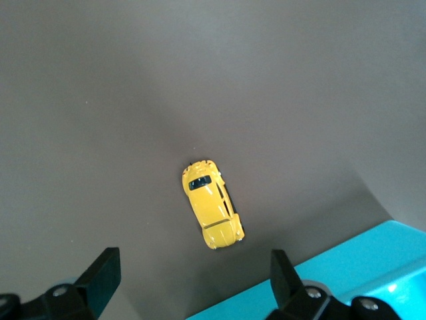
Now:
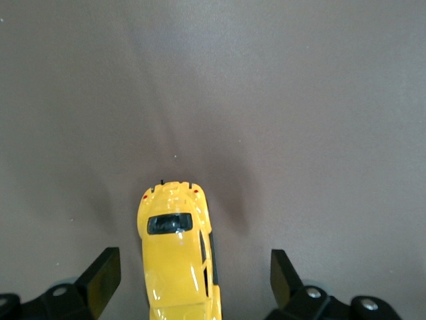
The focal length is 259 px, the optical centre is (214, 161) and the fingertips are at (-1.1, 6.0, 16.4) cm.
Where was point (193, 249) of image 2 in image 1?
[214, 192]
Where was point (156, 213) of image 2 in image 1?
[192, 179]
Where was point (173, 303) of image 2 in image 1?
[212, 222]
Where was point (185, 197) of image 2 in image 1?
[204, 168]
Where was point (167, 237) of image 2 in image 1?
[200, 189]
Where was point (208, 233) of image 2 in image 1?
[223, 184]
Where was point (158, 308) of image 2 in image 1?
[206, 227]
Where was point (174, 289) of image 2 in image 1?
[210, 214]
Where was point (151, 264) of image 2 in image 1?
[195, 205]
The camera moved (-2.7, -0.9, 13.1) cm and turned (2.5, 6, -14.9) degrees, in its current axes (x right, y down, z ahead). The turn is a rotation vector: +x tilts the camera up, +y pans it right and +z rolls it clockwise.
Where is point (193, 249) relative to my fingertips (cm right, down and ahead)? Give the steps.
In image 1: (214, 192)
Lens distortion: small
With the camera's turn undone = (214, 192) rotated by (-2.5, -6, 14.9) degrees = (177, 199)
Shift in y = 199 − 249 = -50 px
Pixels from centre = 199 − 161 = 38 px
Depth = (focal length × move down − pixels from centre × move ahead) / shift = (259 × (-0.9) − 38 × 13.1) / (-50) = (-233.1 − 497.8) / (-50) = -730.9 / (-50) = 14.6 cm
Right of the camera = (x − centre x) × depth / focal length = (193 − 214) × 14.6 / 259 = -1.2 cm
Down from the camera = (y − centre y) × depth / focal length = (249 − 161) × 14.6 / 259 = 5.0 cm
From the fingertips = (right, down, depth) − fingertips = (-1.2, 5.0, 14.6) − (-1.1, 6.0, 16.4) = (-0.1, -1.0, -1.8) cm
Is that point where the fingertips would close? maybe
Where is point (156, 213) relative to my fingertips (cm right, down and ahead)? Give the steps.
In image 1: (192, 179)
Lens distortion: small
With the camera's turn undone = (192, 179) rotated by (-2.5, -6, 14.9) degrees = (159, 181)
Shift in y = 181 − 213 = -32 px
Pixels from centre = 181 − 161 = 20 px
Depth = (focal length × move down − pixels from centre × move ahead) / shift = (259 × (-0.9) − 20 × 13.1) / (-32) = (-233.1 − 262) / (-32) = -495.1 / (-32) = 15.5 cm
Right of the camera = (x − centre x) × depth / focal length = (156 − 214) × 15.5 / 259 = -3.5 cm
Down from the camera = (y − centre y) × depth / focal length = (213 − 161) × 15.5 / 259 = 3.1 cm
From the fingertips = (right, down, depth) − fingertips = (-3.5, 3.1, 15.5) − (-1.1, 6.0, 16.4) = (-2.4, -2.9, -0.9) cm
Is that point where the fingertips would close? no
